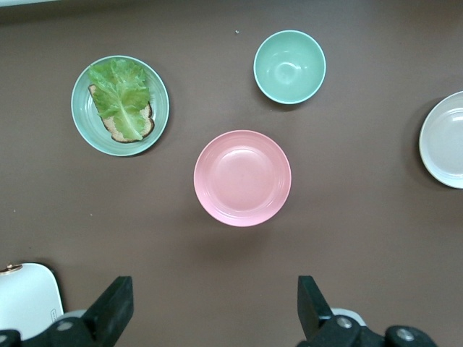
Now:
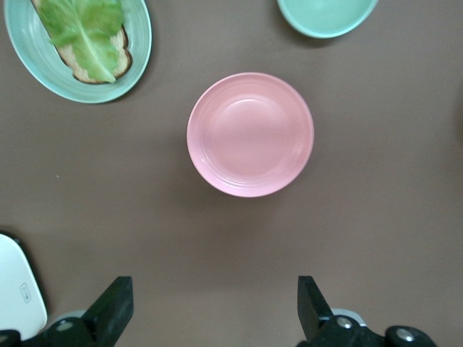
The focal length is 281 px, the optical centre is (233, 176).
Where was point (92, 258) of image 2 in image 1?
hidden
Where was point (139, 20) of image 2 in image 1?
[161, 98]
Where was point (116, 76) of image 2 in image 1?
[143, 136]
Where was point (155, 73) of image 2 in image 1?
[170, 133]
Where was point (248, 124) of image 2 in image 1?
[241, 168]
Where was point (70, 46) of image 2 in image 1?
[112, 117]
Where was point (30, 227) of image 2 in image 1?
[64, 259]
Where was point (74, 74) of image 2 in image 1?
[112, 136]
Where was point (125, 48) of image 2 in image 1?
[150, 117]
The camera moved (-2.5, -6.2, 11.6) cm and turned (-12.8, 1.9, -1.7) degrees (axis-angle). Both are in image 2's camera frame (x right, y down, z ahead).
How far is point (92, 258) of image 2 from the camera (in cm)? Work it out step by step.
Same point in image 1: hidden, so can't triangulate
Estimated depth ≈ 53.5 cm
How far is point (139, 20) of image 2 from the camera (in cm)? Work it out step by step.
Same point in image 1: (161, 98)
Lens distortion: small
Without the rotation = (161, 98) rotated by (12.8, -1.9, 1.7) degrees = (147, 21)
Shift in x = 147 - 139 = 8 px, too small to triangulate
Estimated depth ≈ 40.1 cm
